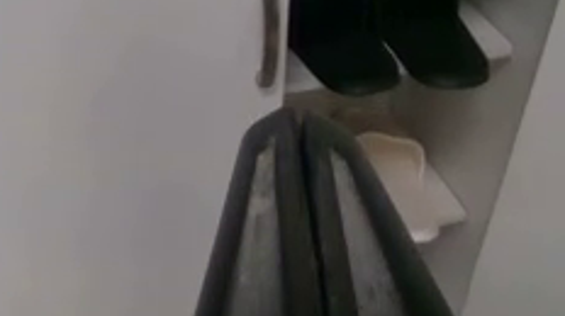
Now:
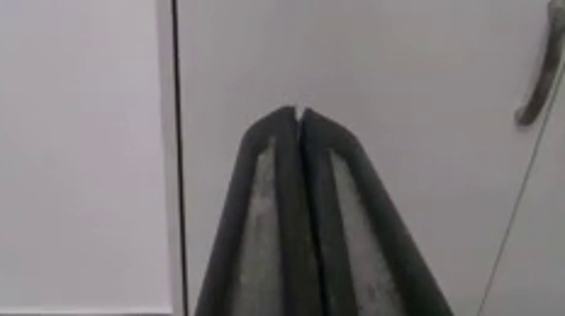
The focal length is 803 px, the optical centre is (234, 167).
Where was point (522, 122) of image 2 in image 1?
[263, 85]
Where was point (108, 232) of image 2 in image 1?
out of view
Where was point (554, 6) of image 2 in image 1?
out of view
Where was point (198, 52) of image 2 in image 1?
out of view
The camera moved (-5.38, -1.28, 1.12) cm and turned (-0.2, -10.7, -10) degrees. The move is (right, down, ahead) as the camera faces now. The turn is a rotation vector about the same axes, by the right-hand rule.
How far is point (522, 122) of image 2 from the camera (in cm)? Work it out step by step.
In image 1: (263, 85)
Lens distortion: small
With the camera's turn undone = (263, 85) rotated by (0.2, 10.7, 10) degrees = (430, 100)
Disparity in x = 430 − 522 = -92 px
Pixels from centre = 430 − 234 = 196 px
Depth = (focal length × move right − pixels from centre × move ahead) / disparity = (803 × (-5.38) − 196 × 1.12) / (-92) = (-4320.14 − 219.52) / (-92) = -4539.66 / (-92) = 49.3 cm
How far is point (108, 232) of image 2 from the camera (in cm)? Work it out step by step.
In image 1: out of view, so can't triangulate
Depth ≈ 90.4 cm
